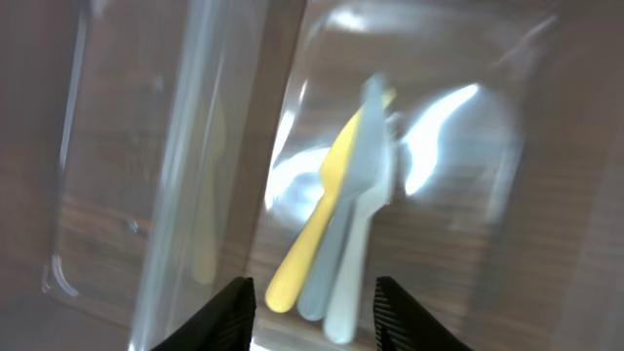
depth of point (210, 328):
0.06 m
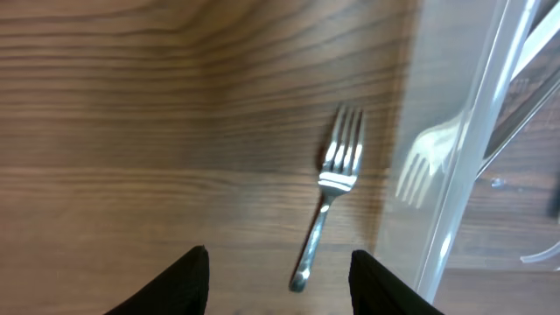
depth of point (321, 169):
0.21 m
